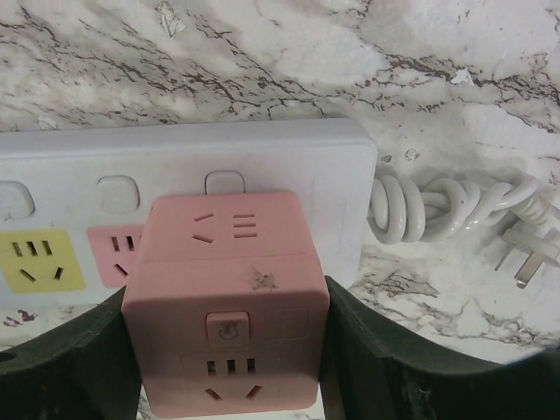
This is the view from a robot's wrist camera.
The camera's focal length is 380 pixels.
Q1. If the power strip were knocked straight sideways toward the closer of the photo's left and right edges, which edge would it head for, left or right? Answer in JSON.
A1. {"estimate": "left"}

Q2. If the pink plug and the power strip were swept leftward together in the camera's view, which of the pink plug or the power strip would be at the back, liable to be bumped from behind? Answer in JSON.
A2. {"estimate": "the pink plug"}

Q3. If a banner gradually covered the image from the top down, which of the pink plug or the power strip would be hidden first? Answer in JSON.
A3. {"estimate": "the power strip"}

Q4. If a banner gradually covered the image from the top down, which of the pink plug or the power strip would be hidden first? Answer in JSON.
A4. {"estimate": "the power strip"}

